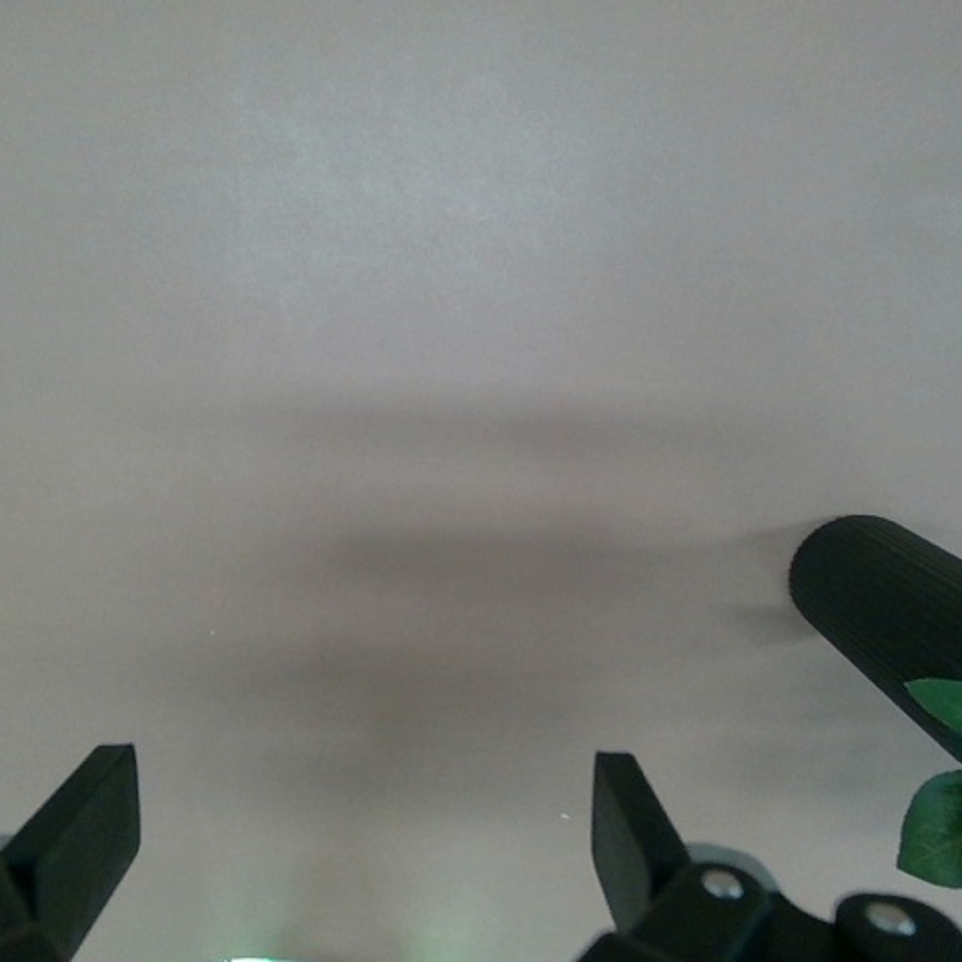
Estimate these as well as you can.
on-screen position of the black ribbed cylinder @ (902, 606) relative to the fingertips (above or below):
Above
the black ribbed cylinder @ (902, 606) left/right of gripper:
Right
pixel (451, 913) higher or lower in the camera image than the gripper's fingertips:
Lower
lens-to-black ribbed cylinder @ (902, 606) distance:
455 millimetres
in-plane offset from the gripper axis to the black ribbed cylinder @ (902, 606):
297 millimetres to the right, 46 millimetres down
